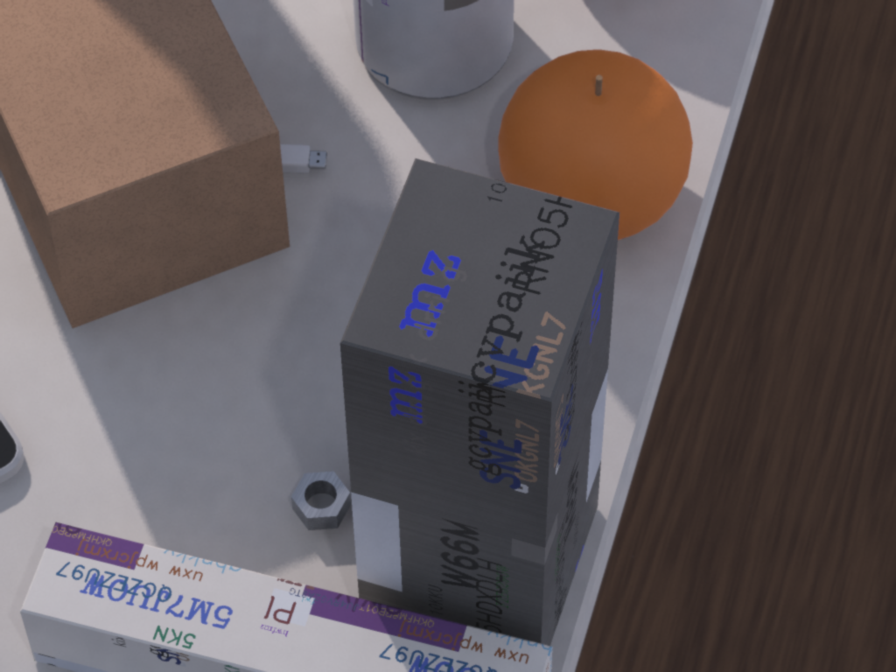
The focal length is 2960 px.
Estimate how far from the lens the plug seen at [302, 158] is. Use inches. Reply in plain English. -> The distance from the camera to the plug seen at [302, 158] is 47.2 inches.
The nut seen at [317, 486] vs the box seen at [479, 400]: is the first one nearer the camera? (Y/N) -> N
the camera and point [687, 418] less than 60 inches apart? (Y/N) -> N
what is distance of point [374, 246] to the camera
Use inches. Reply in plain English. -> Point [374, 246] lies at roughly 46.6 inches from the camera.
